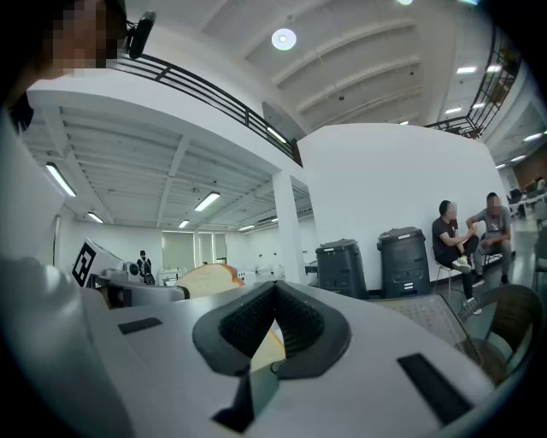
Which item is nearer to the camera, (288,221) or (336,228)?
(288,221)

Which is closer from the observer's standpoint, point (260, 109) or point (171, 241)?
point (260, 109)

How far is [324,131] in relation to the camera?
2.695m

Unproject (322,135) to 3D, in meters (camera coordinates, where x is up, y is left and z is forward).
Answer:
(2.014, -1.147, 2.716)

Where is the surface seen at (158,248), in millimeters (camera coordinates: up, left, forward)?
(-1229, 4841, 4246)

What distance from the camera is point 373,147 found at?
6.498ft

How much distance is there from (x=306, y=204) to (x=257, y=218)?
213.7cm

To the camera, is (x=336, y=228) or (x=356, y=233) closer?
(x=356, y=233)

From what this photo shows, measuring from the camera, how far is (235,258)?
19.812 feet

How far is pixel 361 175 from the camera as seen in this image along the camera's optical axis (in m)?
2.126

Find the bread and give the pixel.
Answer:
(208, 278)

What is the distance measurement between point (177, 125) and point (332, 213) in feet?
9.006

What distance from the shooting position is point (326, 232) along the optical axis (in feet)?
8.158

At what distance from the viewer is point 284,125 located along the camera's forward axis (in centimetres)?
489.6

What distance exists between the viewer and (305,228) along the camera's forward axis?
533.8cm

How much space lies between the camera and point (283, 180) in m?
2.098

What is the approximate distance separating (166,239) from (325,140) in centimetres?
668.6

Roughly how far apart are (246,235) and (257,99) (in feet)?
19.293
